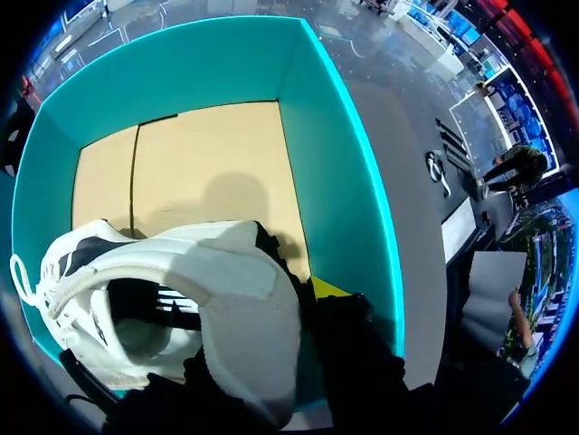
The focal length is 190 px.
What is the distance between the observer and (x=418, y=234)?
26.7 centimetres

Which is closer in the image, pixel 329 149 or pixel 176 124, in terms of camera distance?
pixel 329 149

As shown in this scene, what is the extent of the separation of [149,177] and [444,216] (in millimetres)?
1886

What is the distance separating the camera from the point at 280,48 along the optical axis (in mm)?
155

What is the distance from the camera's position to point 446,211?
4.377ft

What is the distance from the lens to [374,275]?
0.098 meters

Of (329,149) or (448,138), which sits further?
(448,138)

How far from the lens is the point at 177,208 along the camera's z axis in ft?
0.629

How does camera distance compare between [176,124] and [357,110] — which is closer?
[176,124]

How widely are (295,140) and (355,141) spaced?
0.111m

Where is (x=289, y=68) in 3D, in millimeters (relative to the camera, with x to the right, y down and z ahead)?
(-4, -159, 175)

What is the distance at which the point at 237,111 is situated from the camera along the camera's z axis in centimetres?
22.9

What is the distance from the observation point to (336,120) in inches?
4.50

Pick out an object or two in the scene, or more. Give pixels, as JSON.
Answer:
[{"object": "white shoe", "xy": [182, 300]}]

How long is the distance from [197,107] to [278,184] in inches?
6.15

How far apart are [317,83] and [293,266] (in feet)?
0.602

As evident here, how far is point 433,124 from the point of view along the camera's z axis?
1.573m

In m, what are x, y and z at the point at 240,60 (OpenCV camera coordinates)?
(-0.059, -0.164, 0.160)
